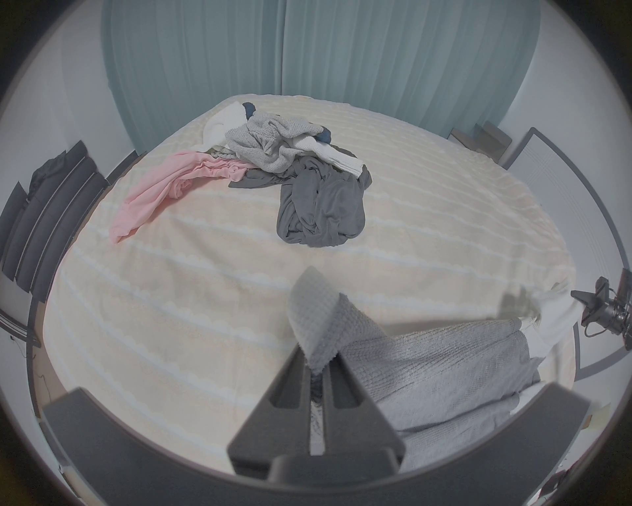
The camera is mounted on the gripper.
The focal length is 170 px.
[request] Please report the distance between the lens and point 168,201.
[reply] 29.0 centimetres
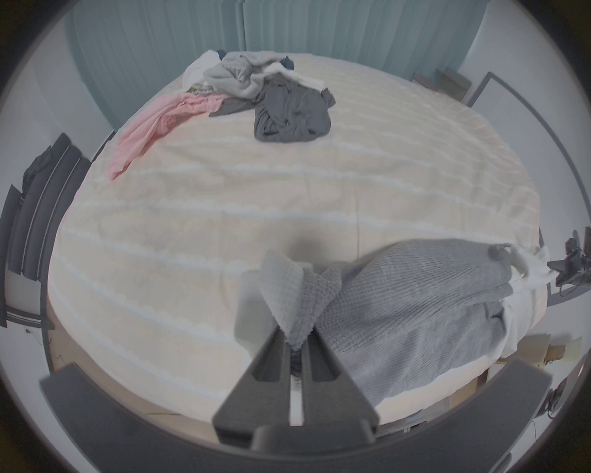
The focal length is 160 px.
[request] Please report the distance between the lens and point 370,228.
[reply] 20.4 centimetres
